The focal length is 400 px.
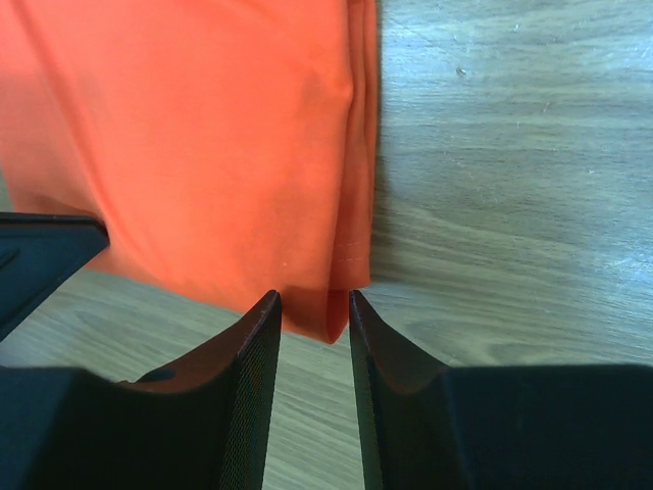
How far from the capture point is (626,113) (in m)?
0.123

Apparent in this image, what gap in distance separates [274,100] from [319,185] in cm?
3.7

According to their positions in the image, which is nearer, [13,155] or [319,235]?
[319,235]

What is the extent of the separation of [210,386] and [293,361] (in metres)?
0.158

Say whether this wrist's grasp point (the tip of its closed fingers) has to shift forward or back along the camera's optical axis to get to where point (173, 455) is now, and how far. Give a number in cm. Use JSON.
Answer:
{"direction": "back", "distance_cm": 9.3}

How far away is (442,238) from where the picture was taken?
0.161m

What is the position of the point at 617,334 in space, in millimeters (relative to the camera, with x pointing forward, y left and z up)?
(144, -105, -32)

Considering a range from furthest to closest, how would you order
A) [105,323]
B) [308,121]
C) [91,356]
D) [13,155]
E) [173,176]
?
[91,356] > [105,323] > [13,155] > [173,176] > [308,121]

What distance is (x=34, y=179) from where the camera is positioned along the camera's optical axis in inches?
8.95

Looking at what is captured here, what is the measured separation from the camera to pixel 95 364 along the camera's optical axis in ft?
1.037

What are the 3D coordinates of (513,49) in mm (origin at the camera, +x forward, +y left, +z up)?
(131, -61, 65)

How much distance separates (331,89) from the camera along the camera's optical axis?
14.3 cm

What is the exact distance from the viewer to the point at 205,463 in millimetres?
63

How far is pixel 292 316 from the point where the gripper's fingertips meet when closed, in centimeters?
1.4

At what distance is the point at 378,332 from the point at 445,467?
0.067m

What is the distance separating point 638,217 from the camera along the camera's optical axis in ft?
0.427

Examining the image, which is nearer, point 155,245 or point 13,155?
point 155,245

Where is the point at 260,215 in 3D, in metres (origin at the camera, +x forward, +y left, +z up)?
(0.158, 0.027, 0.012)

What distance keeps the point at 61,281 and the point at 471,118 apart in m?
0.196

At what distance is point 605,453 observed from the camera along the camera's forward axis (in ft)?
0.097

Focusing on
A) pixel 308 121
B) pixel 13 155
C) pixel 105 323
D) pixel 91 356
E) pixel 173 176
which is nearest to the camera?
pixel 308 121

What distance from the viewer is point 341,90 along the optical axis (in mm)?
143

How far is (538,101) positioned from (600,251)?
56 millimetres

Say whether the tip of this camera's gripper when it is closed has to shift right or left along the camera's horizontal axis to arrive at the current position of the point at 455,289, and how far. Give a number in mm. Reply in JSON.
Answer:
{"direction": "right", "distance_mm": 58}

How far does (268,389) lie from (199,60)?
0.129 meters

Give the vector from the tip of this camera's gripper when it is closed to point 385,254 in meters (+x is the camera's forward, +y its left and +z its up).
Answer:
(0.025, -0.030, 0.016)

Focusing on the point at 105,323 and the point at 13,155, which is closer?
the point at 13,155
